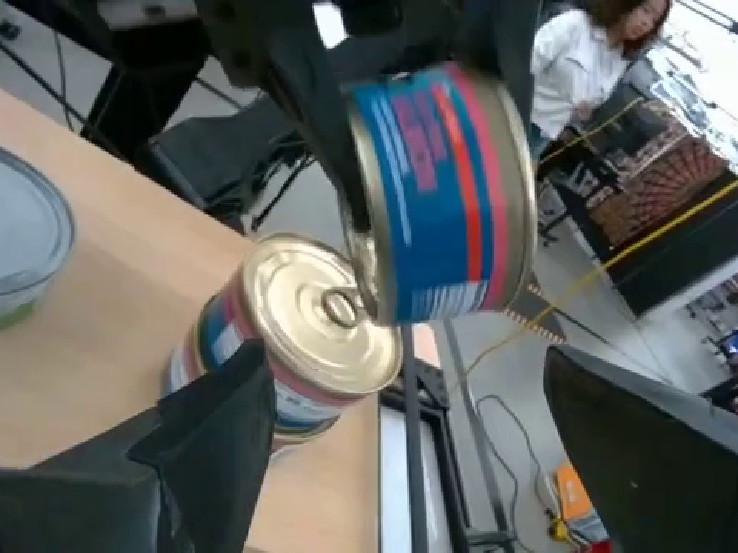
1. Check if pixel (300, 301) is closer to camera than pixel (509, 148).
nope
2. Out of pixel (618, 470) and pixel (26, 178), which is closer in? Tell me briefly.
Between pixel (618, 470) and pixel (26, 178), the one more in the foreground is pixel (618, 470).
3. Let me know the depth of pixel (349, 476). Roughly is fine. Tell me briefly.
Measured from the camera, pixel (349, 476) is 27 centimetres away.
